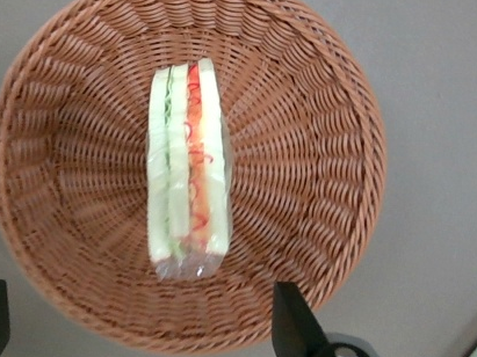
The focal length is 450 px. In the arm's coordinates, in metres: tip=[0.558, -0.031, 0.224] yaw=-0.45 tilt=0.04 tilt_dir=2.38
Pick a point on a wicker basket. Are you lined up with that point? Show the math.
Wicker basket: at (52, 80)
Spot straight below the gripper: (162, 203)
Gap right in the picture ≈ -0.088 m
Gap up in the picture ≈ 0.073 m
Picture right, in the arm's axes = (cos(yaw), sin(yaw)) = (cos(-0.45), sin(-0.45)) = (0.900, -0.435)
Picture up, in the arm's axes = (-sin(yaw), cos(yaw)) = (0.435, 0.900)
Move = gap right × picture right + gap up × picture up = -0.088 × (0.900, -0.435) + 0.073 × (0.435, 0.900) = (-0.047, 0.104) m
Target = tip + move = (0.558, -0.031) + (-0.047, 0.104) = (0.511, 0.073) m
Length of the move = √((-0.047)² + 0.104²) = 0.114 m
Lined up (within 0.02 m)? 0.114 ≥ 0.02, so no
